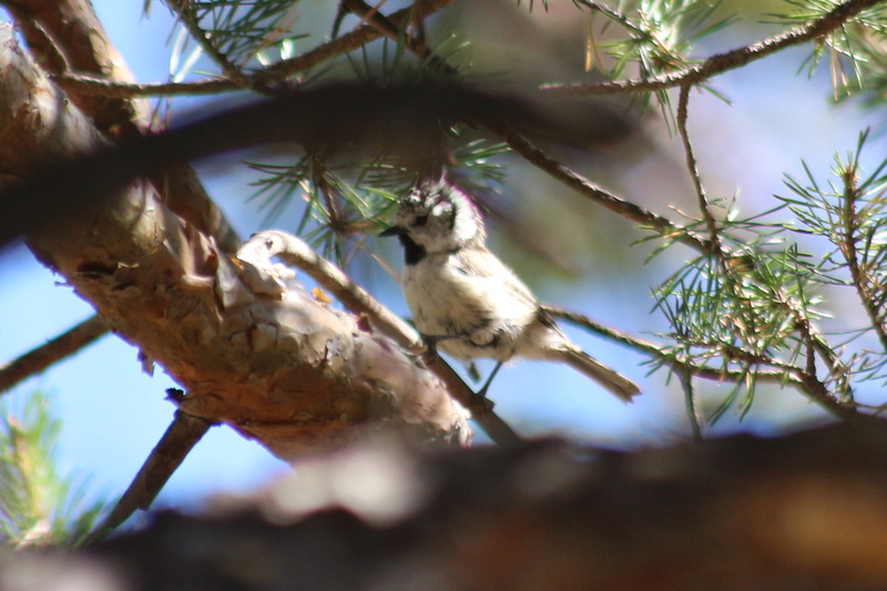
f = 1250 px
Hey, which is nearer the camera, the thin twig near (375,318) or the crested tit? Use a full sentence.
Of the thin twig near (375,318) and the crested tit, the camera is closer to the thin twig.
Camera distance of the spot at pixel (499,503)? Use a full sentence.
The range from the camera to the spot at pixel (499,503) is 22.9 cm.
How far away from the viewer does the spot at pixel (469,243) sit? Use a full sentence.
The photo places the spot at pixel (469,243) at a depth of 52.0 cm.
